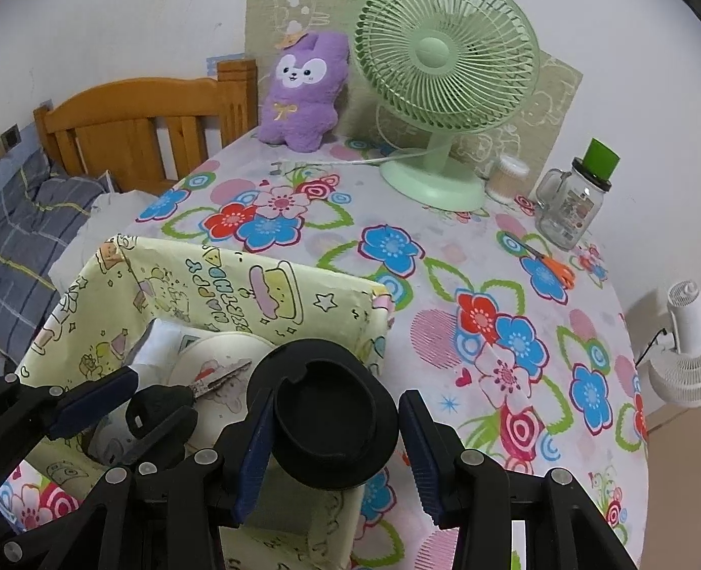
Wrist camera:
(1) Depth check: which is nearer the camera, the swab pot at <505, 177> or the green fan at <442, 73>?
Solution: green fan
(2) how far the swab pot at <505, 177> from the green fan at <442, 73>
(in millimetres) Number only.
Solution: 244
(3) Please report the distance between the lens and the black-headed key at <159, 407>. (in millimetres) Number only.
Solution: 121
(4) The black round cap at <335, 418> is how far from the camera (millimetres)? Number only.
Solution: 108
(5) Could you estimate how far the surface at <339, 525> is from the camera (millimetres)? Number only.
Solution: 89
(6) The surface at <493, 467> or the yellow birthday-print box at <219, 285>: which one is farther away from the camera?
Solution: yellow birthday-print box at <219, 285>
